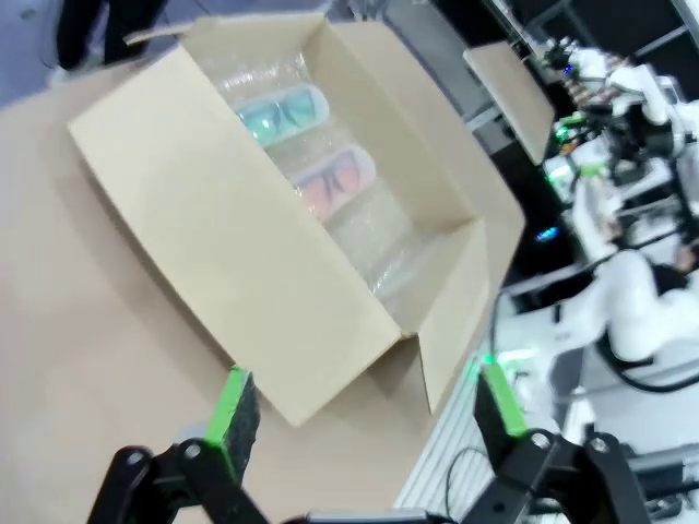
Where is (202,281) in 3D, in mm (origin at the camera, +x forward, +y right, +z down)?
(309, -120, 11)

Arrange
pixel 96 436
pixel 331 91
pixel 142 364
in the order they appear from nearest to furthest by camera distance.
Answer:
pixel 96 436 < pixel 142 364 < pixel 331 91

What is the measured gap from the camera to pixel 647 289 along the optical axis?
0.672 m

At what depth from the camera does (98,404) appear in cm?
25.7

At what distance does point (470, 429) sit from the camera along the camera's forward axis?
774mm

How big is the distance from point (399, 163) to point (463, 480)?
62.8 centimetres

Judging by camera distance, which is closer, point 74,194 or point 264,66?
point 74,194

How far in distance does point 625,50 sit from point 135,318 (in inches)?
184.21

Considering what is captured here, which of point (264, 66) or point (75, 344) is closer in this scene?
point (75, 344)

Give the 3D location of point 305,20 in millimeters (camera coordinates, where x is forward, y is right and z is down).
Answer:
(447, -58, -325)

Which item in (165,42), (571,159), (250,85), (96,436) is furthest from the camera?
(571,159)

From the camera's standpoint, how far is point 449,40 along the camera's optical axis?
3285 mm

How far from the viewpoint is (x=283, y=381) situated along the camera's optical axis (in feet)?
1.070

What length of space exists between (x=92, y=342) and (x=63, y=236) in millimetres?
96

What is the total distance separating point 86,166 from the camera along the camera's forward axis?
1.016 feet

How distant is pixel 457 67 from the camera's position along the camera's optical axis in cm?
310.4

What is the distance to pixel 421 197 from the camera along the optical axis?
0.563 meters

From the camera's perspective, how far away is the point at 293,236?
1.088ft

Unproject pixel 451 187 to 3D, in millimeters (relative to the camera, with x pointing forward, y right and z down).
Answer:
(528, 142, -112)

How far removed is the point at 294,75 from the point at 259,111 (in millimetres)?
127

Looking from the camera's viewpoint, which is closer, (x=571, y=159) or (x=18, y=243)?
(x=18, y=243)

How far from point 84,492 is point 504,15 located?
174.15 inches

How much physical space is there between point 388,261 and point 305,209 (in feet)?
0.670
